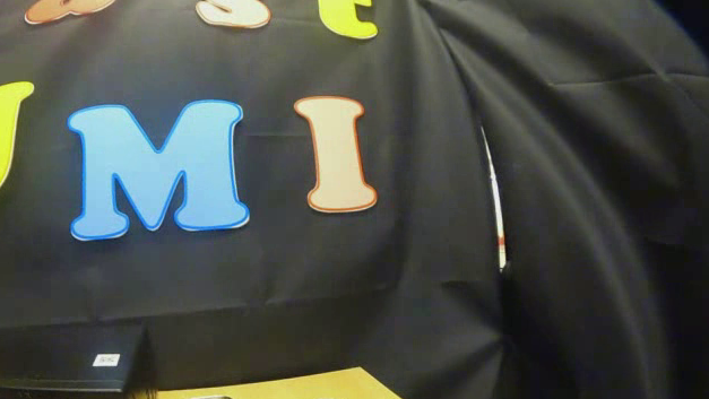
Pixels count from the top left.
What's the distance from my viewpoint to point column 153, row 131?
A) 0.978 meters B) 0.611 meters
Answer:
B)
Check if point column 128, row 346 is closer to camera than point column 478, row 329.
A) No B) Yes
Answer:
B)
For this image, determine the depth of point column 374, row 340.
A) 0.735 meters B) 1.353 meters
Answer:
A)
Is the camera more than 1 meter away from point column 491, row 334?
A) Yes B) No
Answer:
B)
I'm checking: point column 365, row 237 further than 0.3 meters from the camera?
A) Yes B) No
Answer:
A)
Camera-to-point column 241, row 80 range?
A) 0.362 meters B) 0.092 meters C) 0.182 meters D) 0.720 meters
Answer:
D)
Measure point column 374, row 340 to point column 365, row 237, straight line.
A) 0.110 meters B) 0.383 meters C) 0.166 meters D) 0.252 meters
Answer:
D)
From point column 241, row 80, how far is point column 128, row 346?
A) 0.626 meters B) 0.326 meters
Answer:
A)
